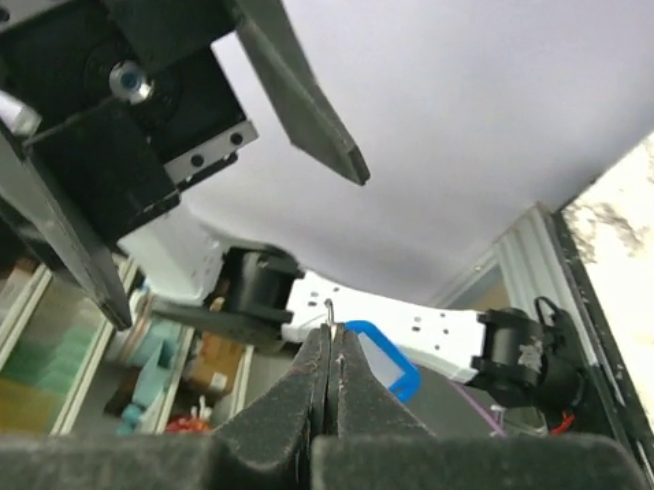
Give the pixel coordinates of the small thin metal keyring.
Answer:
(330, 311)

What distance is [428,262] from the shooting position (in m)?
0.872

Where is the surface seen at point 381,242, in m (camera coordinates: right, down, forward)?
(0.086, -0.003, 0.848)

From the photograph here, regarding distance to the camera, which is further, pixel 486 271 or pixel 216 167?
pixel 486 271

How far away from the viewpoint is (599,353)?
1.878 feet

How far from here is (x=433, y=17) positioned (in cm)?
60.7

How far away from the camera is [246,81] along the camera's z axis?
668mm

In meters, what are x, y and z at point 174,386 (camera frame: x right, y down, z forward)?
(-0.635, 0.592, 2.254)

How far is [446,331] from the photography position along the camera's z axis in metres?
0.524

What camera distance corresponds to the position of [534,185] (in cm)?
75.5

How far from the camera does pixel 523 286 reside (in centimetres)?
73.3

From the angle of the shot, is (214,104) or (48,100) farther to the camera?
(214,104)

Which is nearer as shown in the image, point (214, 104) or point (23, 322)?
point (214, 104)

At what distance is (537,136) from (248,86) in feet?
1.240

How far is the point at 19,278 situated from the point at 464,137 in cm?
218.1

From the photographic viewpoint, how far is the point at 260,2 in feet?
0.657

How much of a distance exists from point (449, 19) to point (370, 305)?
33.8 centimetres

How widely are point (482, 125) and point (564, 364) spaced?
32.1cm
